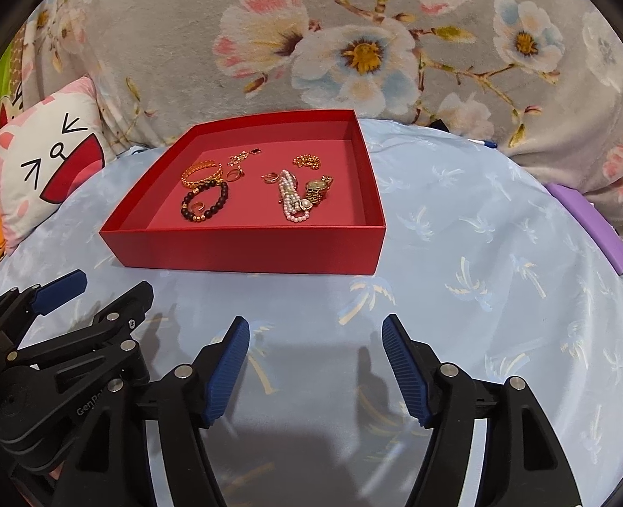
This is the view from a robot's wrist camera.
Looking through the camera, the point at [206, 79] is about 36.8 centimeters away.
In the depth comparison of the point at [253, 65] and the point at [232, 202], the closer one is the point at [232, 202].
As the crow flies, the point at [206, 79] to the point at [232, 202] is 32.4 centimeters.
Out of the point at [356, 166] and the point at [267, 64], the one further from the camera is the point at [267, 64].
Comparing how far the point at [269, 346] and the point at [170, 272] are from the camera, the nearer is the point at [269, 346].
